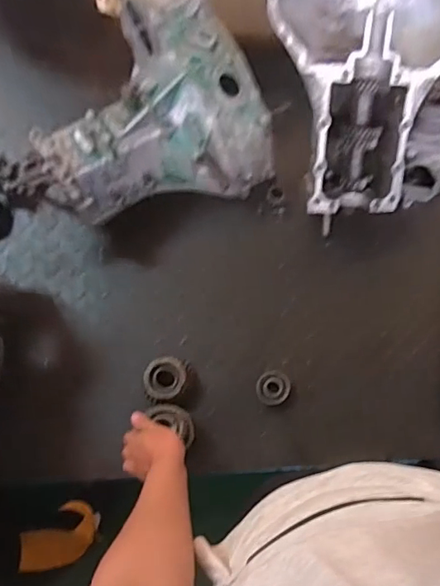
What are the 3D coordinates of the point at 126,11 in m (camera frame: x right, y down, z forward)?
(-0.112, -0.367, 0.893)

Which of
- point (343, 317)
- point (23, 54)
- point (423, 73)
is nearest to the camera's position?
point (423, 73)

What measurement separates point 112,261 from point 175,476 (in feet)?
1.28

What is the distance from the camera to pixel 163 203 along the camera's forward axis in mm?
893

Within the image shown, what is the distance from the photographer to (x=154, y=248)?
0.88 metres

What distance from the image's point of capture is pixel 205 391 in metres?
0.78

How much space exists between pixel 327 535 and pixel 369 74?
605 mm

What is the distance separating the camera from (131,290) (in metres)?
0.86

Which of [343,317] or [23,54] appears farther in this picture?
[23,54]

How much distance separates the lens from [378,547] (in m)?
0.27

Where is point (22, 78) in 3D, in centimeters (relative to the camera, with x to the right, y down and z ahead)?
(-29.0, -30.7, 100.2)

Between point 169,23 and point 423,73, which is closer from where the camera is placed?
point 423,73

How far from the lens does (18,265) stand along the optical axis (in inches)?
34.90

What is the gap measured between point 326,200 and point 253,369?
264 mm

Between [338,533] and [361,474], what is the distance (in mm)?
206

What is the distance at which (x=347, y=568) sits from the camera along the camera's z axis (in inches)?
10.23

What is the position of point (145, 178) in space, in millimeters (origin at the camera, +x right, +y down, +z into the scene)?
(-97, -149, 856)

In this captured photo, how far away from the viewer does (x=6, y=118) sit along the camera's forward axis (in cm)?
97.9

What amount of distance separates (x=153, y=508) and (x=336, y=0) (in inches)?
27.10

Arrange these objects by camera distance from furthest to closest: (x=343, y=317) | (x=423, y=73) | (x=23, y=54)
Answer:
(x=23, y=54) > (x=343, y=317) > (x=423, y=73)

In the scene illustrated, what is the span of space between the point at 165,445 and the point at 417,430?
39.0 cm

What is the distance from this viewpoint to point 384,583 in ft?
0.81
